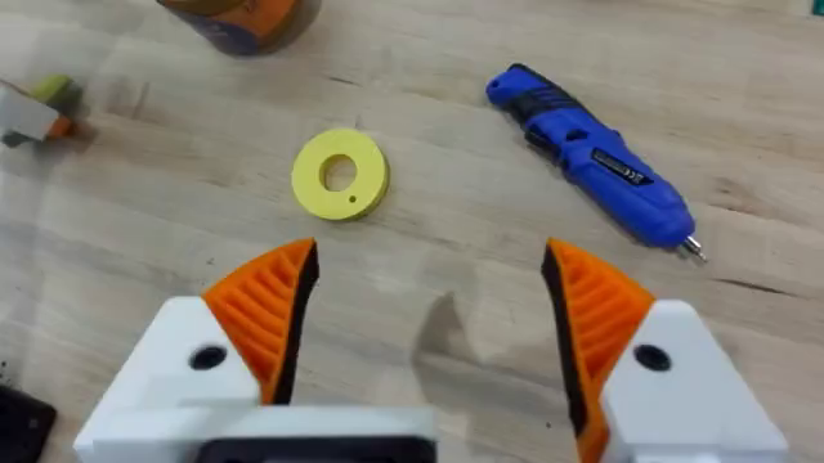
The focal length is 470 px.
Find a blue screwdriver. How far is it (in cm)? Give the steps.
Position in the image: (582, 145)
Edges: (506, 71), (695, 255)
Size in the image = √((695 - 506)² + (255 - 71)²) = 264 px
Real size ≈ 22.2 cm
Depth = focal length · real size / size in the image = 470 · 22.2 / 264 = 39.5 cm
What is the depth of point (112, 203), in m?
0.485
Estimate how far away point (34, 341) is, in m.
0.464
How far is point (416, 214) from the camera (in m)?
0.433
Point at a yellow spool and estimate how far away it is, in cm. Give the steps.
Position in the image: (344, 205)
Edges: (292, 174), (388, 174)
Size in the image = 388 - 292 = 96 px
Real size ≈ 9.1 cm
Depth = focal length · real size / size in the image = 470 · 9.1 / 96 = 44.6 cm
